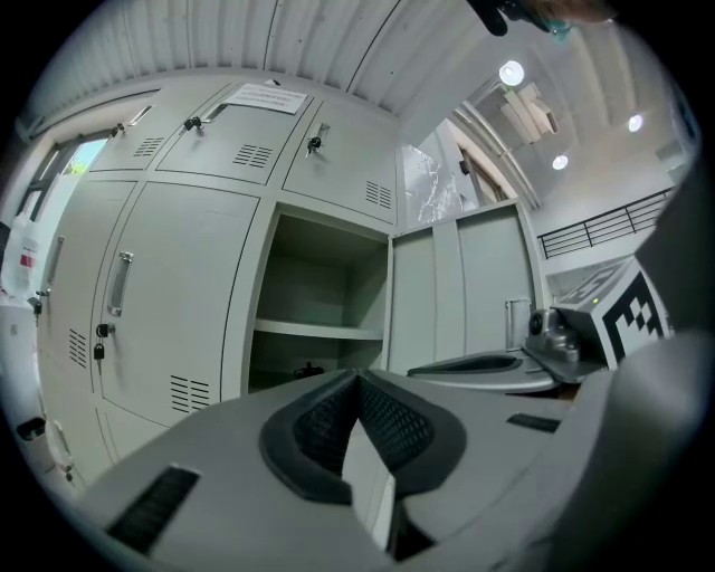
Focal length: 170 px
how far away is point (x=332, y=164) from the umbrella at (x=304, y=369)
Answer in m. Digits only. 0.658
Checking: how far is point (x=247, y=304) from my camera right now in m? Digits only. 0.223
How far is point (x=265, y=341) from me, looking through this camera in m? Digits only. 0.556
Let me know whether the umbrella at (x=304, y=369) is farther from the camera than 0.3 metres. yes
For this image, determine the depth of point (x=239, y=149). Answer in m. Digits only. 0.246
